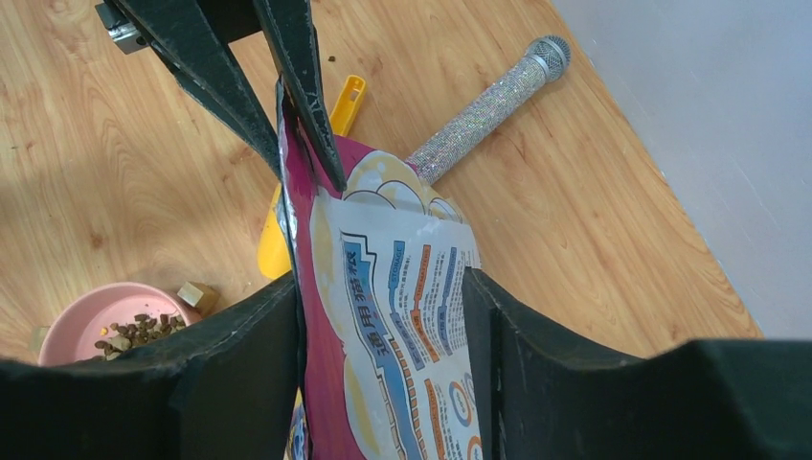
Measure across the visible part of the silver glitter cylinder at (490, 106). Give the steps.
Real span ≈ 3.7 cm
Edges: (479, 95), (503, 120)
Apparent span = √((503 - 479)² + (120 - 95)²) = 35 px
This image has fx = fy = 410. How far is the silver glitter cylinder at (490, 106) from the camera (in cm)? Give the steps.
Distance = focal length · real span / apparent span = 410 · 3.7 / 35 = 43.3 cm
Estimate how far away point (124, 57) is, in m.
0.461
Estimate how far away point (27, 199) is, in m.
0.422
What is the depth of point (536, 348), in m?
0.075
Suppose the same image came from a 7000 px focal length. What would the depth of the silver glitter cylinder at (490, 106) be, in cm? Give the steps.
Distance = focal length · real span / apparent span = 7000 · 3.7 / 35 = 740.0 cm
